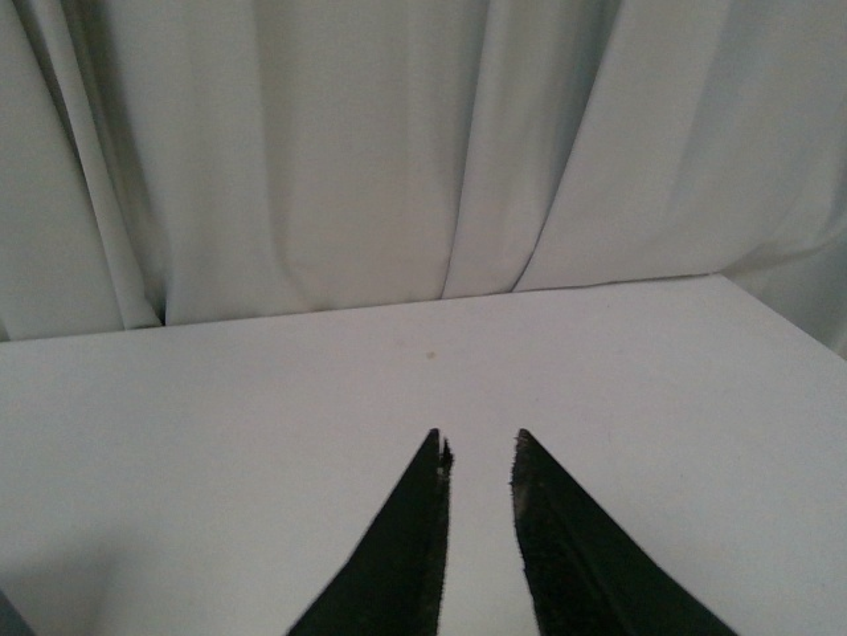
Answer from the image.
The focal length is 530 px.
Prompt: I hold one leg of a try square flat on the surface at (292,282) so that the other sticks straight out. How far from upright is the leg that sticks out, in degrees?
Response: 76

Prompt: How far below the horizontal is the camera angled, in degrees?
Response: 31

